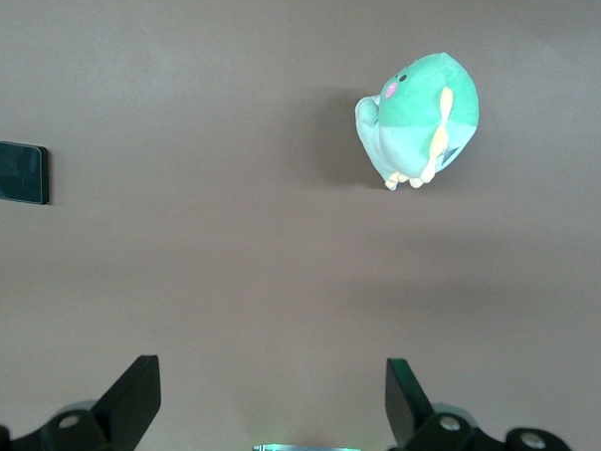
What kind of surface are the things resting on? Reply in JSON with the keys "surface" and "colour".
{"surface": "plain, smooth and flat", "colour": "greyish beige"}
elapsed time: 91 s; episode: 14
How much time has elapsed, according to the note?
91 seconds
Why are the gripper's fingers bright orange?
They aren't orange; the gripper's fingers are black.
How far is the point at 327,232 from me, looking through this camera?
about 0.589 m
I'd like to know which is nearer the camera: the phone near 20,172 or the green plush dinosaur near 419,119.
the green plush dinosaur
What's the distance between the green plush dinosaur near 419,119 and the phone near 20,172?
about 0.557 m
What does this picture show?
A plush toy and a dark, phone-like object lie apart on a plain surface, with two black gripper fingers at the bottom and a sliver of something shiny between them.
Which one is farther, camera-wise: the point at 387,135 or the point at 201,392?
the point at 201,392
